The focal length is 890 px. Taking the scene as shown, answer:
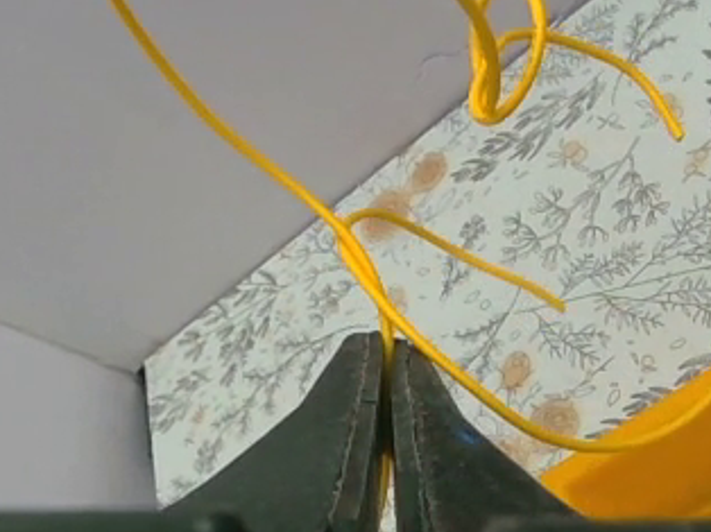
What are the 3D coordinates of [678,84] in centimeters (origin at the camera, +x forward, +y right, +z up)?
(47.4, 17.6, 9.9)

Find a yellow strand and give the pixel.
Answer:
(487,87)

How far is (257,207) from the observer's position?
613 millimetres

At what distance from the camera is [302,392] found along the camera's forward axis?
0.57 m

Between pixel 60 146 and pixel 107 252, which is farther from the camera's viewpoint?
pixel 107 252

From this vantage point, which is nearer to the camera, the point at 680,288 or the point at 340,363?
the point at 340,363

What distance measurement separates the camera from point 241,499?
8.2 centimetres

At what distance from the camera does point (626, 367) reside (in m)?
0.42

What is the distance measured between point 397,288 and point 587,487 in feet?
0.78

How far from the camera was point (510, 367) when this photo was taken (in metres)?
0.47

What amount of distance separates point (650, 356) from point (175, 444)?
0.35 meters

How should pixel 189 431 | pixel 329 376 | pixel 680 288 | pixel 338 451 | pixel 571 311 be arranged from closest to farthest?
pixel 338 451 < pixel 329 376 < pixel 680 288 < pixel 571 311 < pixel 189 431

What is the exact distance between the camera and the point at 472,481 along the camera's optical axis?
0.09 m

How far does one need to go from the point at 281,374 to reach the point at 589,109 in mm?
257

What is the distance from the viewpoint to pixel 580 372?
0.44 metres

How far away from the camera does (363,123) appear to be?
579mm

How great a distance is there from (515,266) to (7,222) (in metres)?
0.32

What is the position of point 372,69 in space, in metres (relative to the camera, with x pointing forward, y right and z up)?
(0.549, 0.011, 0.122)
